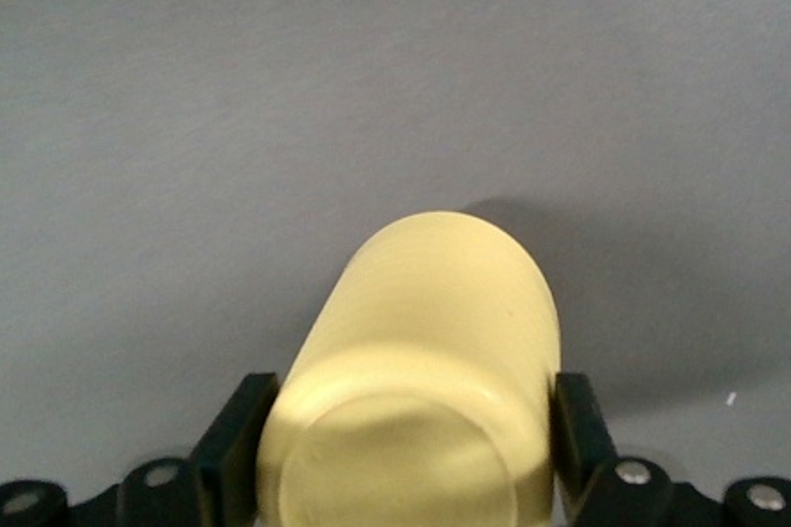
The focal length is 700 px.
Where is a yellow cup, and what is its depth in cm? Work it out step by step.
Location: (403, 450)
Opposite edges: (277, 399), (548, 414)
Size in the image = √((548 - 277)² + (414 - 399)²) = 271 px
Real size ≈ 5.1 cm
Distance = focal length × real size / size in the image = 700 × 5.1 / 271 = 13.2 cm
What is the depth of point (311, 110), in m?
0.229
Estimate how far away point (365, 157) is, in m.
0.229
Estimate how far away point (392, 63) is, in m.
0.225
